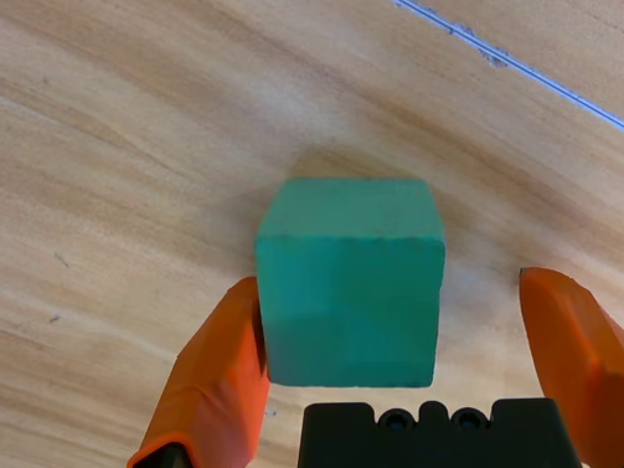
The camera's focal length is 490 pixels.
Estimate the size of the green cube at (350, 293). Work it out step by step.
Physical size ≈ 5.4 cm
Edges: (350, 179), (350, 386)
Size in pixels = 386 − 179 = 207 px
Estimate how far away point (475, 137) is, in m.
0.131
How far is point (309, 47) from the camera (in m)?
0.121
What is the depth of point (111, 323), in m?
0.159
